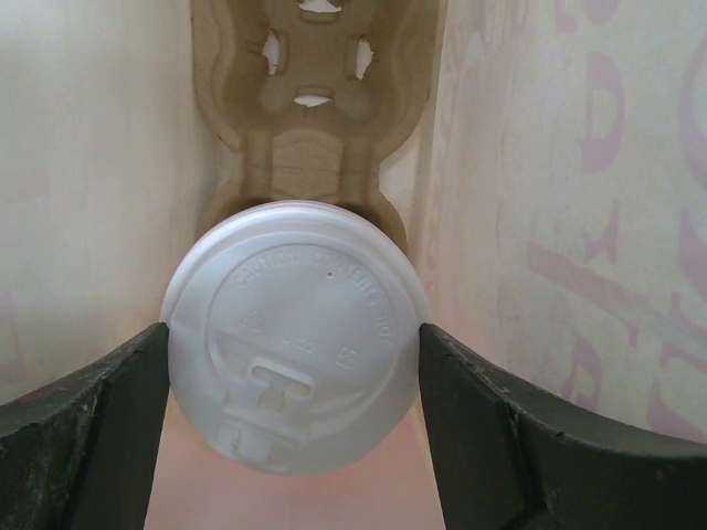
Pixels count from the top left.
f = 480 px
closest to cam between the surface at <473, 402> and the surface at <295, 229>? Answer: The surface at <473, 402>.
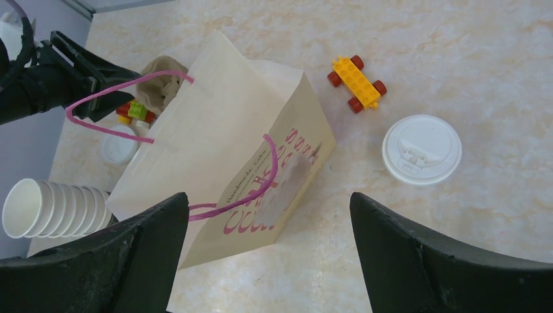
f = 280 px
closest to cam between the surface at <146, 225> and the surface at <448, 272>? Answer: The surface at <448, 272>.
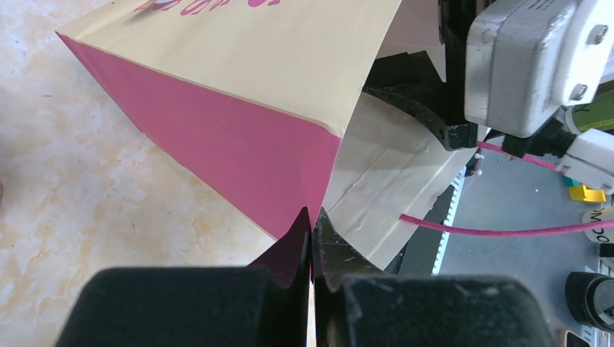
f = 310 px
closest to cam between the surface at <596, 262> and the surface at <590, 17>? Answer: The surface at <590, 17>.
